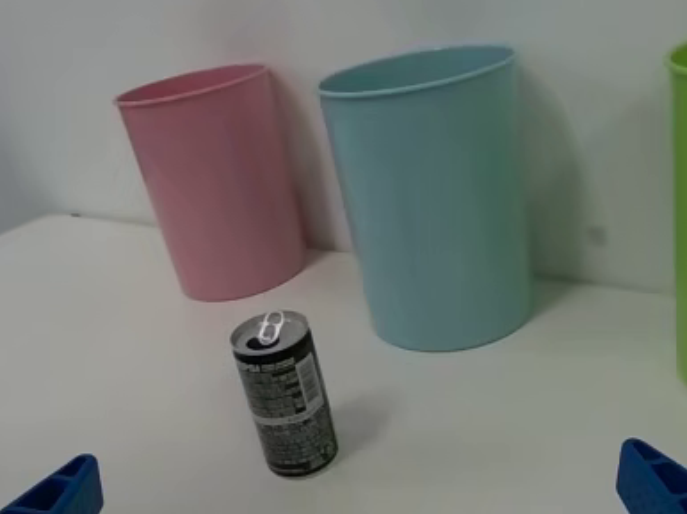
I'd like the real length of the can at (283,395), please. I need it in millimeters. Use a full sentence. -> Measured along its longest side, the can at (283,395) is about 114 millimeters.
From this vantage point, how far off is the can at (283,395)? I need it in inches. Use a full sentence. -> The depth of the can at (283,395) is 17.6 inches.
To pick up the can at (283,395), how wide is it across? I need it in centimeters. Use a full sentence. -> To fit around the can at (283,395), the fingers should spread 5.1 centimeters.
